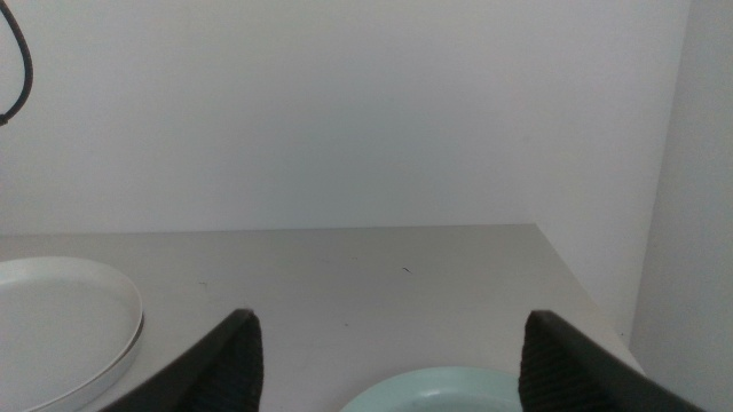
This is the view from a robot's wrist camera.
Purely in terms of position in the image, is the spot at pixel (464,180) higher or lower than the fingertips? Higher.
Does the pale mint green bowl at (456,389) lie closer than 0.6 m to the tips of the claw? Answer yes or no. Yes.
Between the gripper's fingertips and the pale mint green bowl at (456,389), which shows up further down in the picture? The pale mint green bowl at (456,389).
